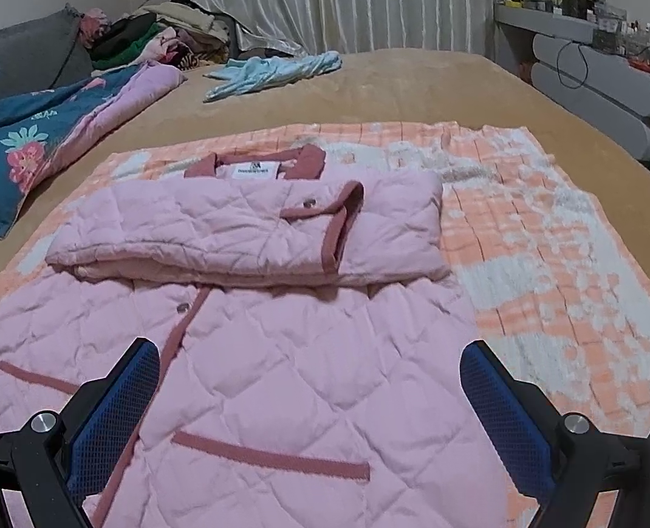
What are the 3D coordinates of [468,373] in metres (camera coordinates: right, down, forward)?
(0.044, 0.034, 0.106)

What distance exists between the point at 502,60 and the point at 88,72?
2.911 meters

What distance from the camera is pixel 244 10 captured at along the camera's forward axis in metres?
2.224

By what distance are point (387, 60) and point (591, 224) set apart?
3.905 ft

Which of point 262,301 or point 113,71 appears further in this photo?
point 113,71

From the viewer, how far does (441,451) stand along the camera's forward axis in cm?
21.3

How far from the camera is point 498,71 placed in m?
1.146

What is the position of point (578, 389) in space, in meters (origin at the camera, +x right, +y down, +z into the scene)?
(0.218, 0.111, 0.255)

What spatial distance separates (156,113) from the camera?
109.5 centimetres

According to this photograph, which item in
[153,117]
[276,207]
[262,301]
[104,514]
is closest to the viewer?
[104,514]

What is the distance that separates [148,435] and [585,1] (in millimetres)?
2643

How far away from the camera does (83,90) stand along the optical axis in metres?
1.044

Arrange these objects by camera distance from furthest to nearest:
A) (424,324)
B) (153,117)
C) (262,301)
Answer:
(153,117)
(262,301)
(424,324)

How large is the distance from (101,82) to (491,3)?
8.610 feet

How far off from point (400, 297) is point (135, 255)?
0.280 meters

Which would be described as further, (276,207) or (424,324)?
(276,207)

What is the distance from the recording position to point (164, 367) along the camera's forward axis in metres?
0.290

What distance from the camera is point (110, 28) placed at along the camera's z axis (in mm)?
1657

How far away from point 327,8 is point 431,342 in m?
2.703

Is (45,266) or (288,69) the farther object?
(288,69)

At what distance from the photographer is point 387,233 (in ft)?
1.252

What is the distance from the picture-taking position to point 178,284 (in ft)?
1.269

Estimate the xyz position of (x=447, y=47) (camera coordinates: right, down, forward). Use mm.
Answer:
(938, -1602, 2346)
